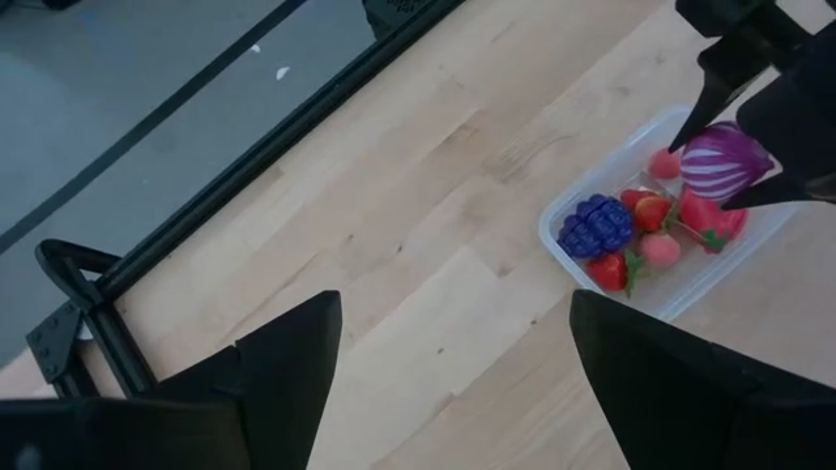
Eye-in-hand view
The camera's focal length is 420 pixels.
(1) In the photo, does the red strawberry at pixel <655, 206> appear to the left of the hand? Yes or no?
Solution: no
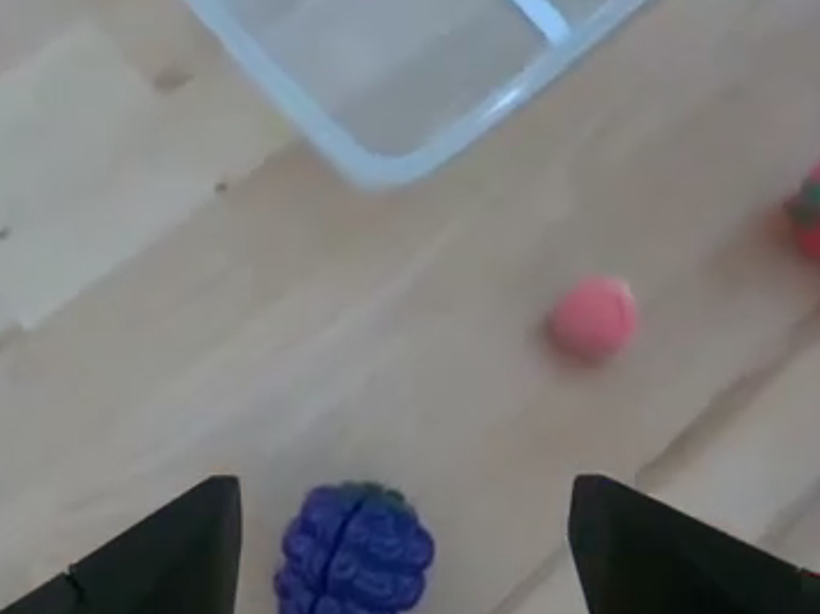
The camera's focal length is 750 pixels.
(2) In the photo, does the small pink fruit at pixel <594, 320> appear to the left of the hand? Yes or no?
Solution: no
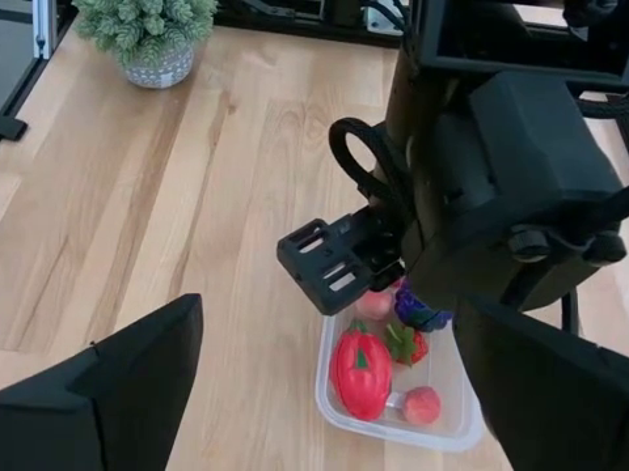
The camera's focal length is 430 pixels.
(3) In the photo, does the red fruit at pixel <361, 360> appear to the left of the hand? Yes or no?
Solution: no
